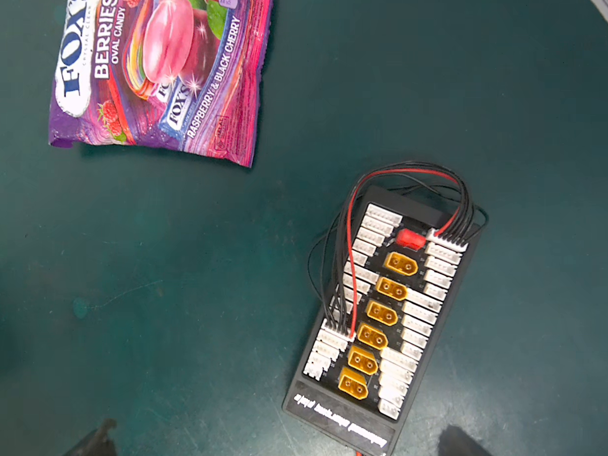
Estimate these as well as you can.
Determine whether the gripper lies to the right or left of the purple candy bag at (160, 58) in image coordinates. right
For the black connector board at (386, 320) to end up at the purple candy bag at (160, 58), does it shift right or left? left
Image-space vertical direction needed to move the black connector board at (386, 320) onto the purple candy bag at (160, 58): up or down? up
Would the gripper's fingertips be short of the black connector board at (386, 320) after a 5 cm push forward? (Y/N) Y
